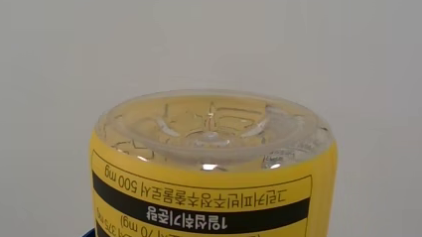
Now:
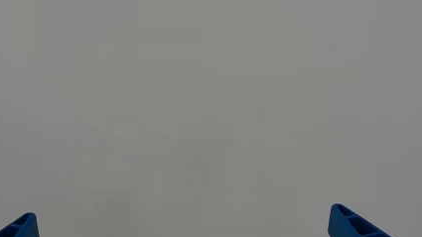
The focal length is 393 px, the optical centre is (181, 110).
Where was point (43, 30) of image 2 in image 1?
[97, 56]
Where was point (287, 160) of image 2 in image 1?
out of view
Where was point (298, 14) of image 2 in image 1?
out of view
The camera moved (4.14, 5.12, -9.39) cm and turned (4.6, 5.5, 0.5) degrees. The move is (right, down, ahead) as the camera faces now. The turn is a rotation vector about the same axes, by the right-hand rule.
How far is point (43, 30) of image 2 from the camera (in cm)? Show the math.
Match in image 1: (97, 56)
Lens distortion: small
With the camera's turn undone = (97, 56) rotated by (-4.6, -5.5, -0.5) degrees = (57, 88)
Shift in y = 88 − 30 = 58 px
Pixels from centre = 88 − 110 = -22 px
Depth = (focal length × move down − pixels from centre × move ahead) ÷ shift = (393 × 5.12 − (-22) × (-9.39)) ÷ 58 = (2012.16 − 206.58) ÷ 58 = 1805.58 ÷ 58 = 31.1 cm
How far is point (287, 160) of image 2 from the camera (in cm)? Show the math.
Match in image 1: out of view, so can't triangulate
Estimated depth ≈ 31.1 cm
